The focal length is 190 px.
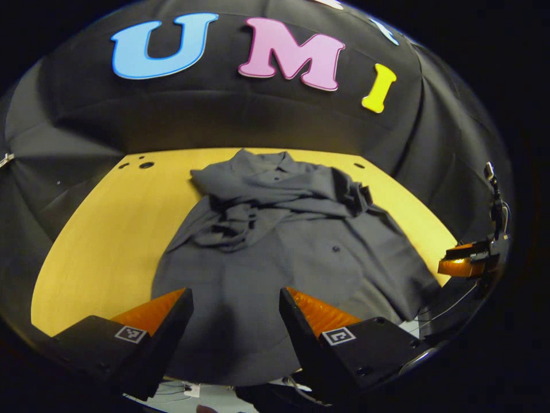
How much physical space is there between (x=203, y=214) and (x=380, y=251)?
1.088 ft

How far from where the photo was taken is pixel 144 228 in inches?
10.36

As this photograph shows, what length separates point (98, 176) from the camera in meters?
0.47

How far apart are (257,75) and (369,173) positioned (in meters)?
0.58

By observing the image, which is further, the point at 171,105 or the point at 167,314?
the point at 171,105

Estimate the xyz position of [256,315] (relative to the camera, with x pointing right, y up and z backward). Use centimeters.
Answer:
(-1.5, -14.3, -17.9)

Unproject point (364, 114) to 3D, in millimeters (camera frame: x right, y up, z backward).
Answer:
(409, 438, -630)

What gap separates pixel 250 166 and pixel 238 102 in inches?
10.16

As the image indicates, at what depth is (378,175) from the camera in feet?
2.24

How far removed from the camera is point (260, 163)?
55.7 cm

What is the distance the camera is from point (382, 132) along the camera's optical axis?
73.3 cm

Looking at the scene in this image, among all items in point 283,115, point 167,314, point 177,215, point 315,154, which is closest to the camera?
point 167,314

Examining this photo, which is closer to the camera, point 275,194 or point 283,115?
point 275,194

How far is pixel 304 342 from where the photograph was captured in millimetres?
73

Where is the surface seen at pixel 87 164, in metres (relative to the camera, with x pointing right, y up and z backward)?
(-0.706, 0.201, -0.410)

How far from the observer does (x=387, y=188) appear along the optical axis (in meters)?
0.59

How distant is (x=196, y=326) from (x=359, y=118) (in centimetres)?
88.7

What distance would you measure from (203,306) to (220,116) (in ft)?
2.01

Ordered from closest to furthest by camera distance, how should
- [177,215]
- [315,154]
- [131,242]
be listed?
[131,242]
[177,215]
[315,154]

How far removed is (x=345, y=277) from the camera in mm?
240

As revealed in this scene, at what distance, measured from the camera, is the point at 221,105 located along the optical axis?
0.50 meters

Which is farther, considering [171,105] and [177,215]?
[171,105]

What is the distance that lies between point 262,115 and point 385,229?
545mm
